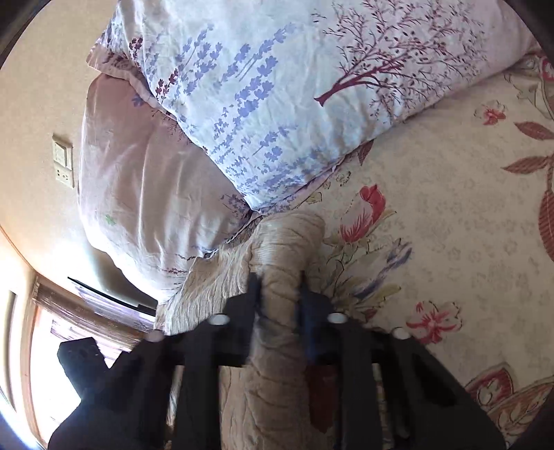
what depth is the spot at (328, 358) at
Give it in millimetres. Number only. 70
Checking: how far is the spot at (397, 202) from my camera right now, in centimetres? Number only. 12.3
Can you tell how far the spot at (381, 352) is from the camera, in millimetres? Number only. 66
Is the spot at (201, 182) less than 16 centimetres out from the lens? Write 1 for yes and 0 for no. 0
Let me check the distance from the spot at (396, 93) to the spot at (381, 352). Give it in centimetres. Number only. 14.2
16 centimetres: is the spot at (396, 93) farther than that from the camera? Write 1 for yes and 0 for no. 0
